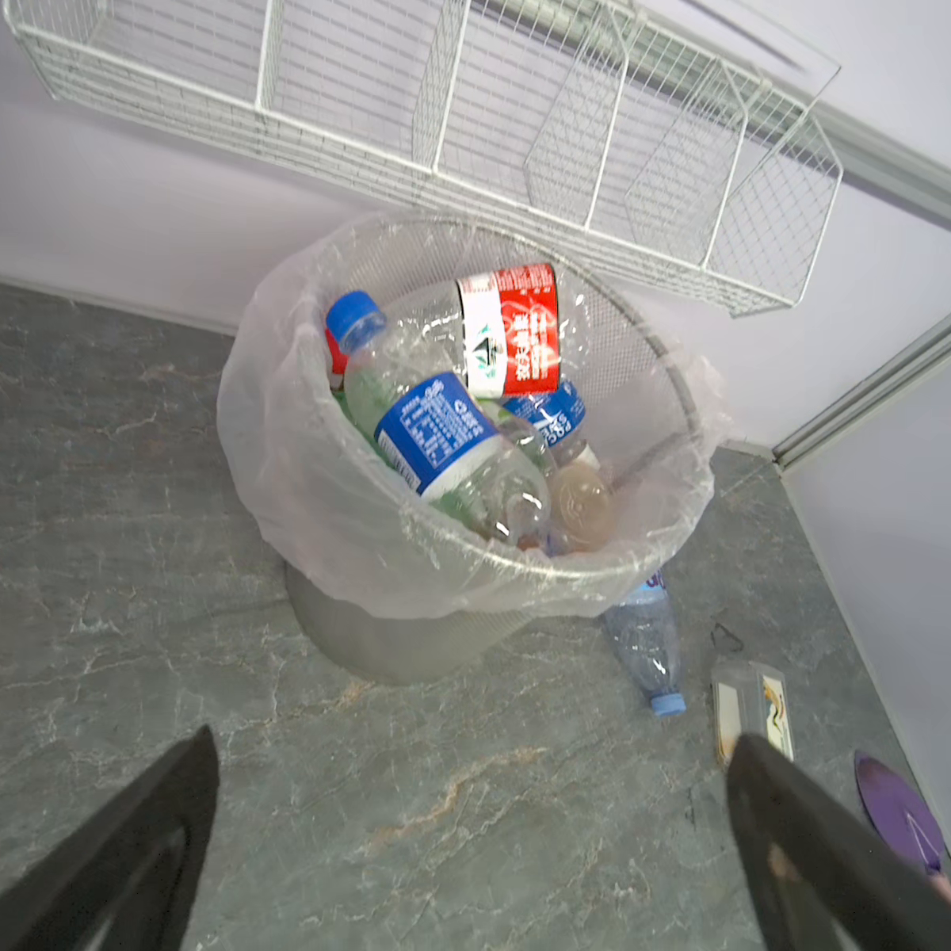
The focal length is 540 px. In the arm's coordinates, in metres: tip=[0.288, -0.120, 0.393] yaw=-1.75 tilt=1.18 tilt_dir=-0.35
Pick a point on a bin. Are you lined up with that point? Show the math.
Bin: at (387, 651)
Spot straight below the gripper: (250, 885)
Error right in the picture ≈ 0.063 m
Error up in the picture ≈ 0.133 m
Picture right, in the arm's axes = (cos(yaw), sin(yaw)) = (cos(-1.75), sin(-1.75)) = (-0.178, -0.984)
Picture up, in the arm's axes = (-sin(yaw), cos(yaw)) = (0.984, -0.178)
Move = error right × picture right + error up × picture up = 0.063 × (-0.178, -0.984) + 0.133 × (0.984, -0.178) = (0.120, -0.086) m
Target = tip + move = (0.288, -0.120) + (0.120, -0.086) = (0.408, -0.206) m
Distance to move = √(0.120² + (-0.086)²) = 0.148 m
Lined up (within 0.02 m)? 0.148 ≥ 0.02, so no
